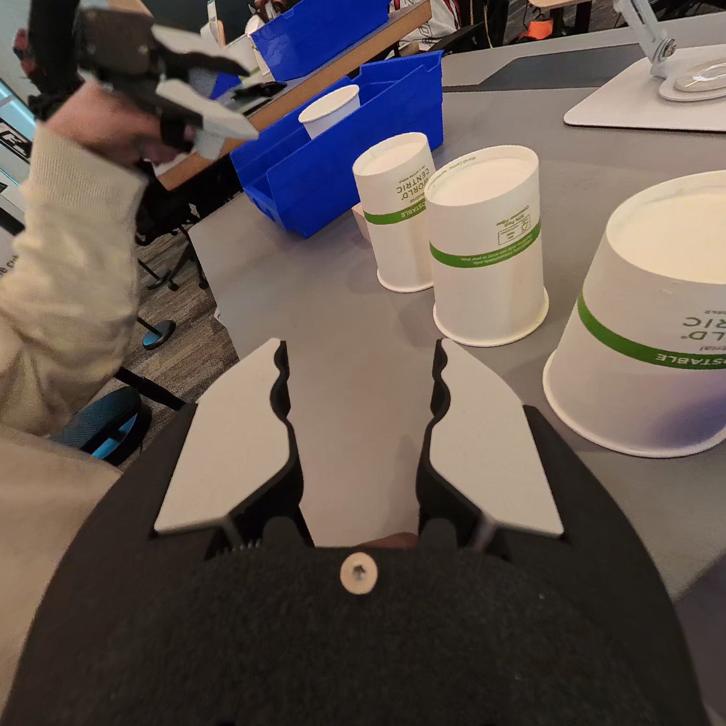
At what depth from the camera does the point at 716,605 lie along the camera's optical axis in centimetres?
12.6

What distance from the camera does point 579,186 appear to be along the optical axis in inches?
11.99

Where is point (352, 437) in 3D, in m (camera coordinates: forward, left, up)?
(0.233, 0.008, -0.057)

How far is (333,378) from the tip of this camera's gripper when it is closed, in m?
0.136

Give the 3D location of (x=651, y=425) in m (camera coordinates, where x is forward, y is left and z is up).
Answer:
(0.147, -0.140, -0.030)

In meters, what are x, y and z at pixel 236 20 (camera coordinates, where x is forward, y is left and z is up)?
(2.842, 1.177, 3.199)

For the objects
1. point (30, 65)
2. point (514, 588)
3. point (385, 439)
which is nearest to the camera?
point (514, 588)

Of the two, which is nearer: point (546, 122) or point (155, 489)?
point (155, 489)

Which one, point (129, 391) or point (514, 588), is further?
point (129, 391)

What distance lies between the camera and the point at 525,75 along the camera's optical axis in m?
0.506

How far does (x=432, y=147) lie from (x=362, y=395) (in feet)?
1.405

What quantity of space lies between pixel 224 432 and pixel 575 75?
2.186 ft

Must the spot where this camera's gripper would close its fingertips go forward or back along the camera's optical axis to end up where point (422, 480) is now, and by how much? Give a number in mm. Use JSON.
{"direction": "back", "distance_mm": 68}

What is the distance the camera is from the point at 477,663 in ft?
0.133

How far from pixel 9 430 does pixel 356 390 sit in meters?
0.380

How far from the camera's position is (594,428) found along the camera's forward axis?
0.170 meters

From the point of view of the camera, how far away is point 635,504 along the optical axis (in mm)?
153

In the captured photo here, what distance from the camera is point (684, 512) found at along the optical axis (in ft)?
0.475

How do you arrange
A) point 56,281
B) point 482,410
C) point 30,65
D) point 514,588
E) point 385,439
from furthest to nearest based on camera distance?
point 30,65
point 56,281
point 385,439
point 482,410
point 514,588

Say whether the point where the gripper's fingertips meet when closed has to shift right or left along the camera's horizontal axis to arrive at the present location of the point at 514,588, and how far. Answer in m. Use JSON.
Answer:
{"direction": "right", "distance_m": 0.024}

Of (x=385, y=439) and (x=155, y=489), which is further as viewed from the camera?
(x=385, y=439)

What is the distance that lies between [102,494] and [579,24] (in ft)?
11.308

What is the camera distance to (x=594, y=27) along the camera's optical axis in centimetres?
242.0

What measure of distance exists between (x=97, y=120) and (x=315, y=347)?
29.7 cm

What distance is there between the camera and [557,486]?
6.7 centimetres

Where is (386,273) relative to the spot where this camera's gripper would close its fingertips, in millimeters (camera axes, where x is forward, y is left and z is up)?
(164, -24, 80)

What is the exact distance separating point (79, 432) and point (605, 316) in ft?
2.009
